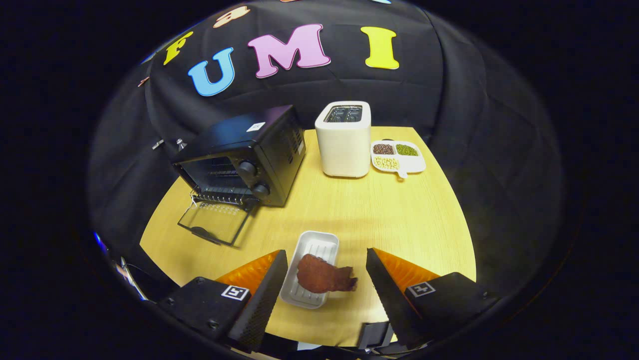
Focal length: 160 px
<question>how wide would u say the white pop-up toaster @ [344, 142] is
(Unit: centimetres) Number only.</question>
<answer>11.6</answer>
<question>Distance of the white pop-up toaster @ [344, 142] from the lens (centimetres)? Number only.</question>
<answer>33.5</answer>
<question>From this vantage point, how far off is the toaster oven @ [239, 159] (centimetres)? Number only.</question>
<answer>27.0</answer>
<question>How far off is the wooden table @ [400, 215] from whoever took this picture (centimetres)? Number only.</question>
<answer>30.4</answer>
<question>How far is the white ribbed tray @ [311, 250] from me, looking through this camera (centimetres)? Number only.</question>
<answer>26.9</answer>
